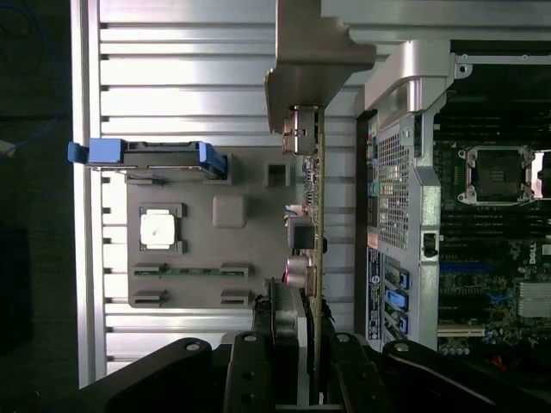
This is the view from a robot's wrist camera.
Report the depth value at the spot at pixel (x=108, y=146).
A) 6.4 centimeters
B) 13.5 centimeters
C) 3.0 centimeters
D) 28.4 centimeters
D) 28.4 centimeters

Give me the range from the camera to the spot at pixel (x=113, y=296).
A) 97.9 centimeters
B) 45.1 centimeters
B) 45.1 centimeters

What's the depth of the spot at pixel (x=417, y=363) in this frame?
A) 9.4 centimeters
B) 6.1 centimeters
A) 9.4 centimeters

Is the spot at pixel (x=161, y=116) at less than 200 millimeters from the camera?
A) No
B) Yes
A) No

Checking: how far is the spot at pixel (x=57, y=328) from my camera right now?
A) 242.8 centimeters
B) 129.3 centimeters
B) 129.3 centimeters

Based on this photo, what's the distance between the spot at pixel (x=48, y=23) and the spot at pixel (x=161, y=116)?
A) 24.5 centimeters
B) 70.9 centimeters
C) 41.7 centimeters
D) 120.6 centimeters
D) 120.6 centimeters

